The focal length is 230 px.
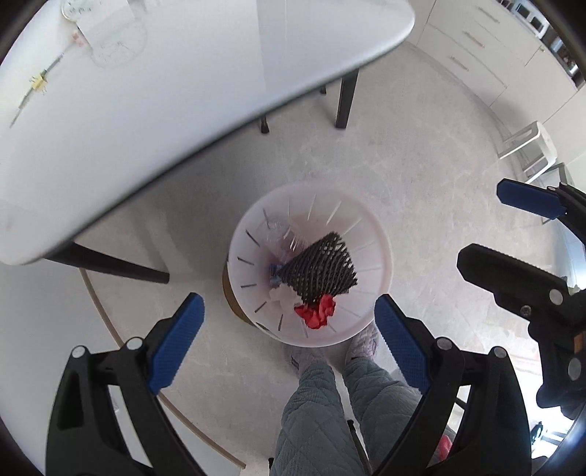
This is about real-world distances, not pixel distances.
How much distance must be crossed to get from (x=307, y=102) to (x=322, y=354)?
115.2 cm

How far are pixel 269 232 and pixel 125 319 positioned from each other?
0.907 meters

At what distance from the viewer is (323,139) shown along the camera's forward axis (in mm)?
941

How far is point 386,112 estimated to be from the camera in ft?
3.218

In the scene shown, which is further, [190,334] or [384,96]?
[384,96]

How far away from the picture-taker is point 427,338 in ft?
0.229

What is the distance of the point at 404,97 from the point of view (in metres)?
1.009

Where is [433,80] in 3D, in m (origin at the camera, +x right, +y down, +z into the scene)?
(1.031, -1.133, 1.064)

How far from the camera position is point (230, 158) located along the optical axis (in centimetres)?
93.0

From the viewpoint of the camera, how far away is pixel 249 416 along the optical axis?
0.720 m

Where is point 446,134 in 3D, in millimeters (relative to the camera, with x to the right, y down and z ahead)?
(903, -596, 962)

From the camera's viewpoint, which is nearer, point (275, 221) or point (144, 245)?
point (275, 221)

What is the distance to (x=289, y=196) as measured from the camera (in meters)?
0.352

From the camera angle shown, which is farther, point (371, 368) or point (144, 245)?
point (144, 245)

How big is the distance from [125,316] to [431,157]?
1679 mm

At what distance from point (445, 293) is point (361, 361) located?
0.490 meters

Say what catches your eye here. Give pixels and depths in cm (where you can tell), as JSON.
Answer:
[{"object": "white slotted trash bin", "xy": [377, 234], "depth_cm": 32.2}, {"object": "white oval table", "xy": [164, 91], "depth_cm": 11.8}, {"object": "crumpled red wrapper", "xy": [316, 311]}, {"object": "white stool", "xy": [544, 142]}, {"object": "black foam net", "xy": [322, 271]}]

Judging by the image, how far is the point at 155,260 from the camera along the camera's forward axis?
845 mm
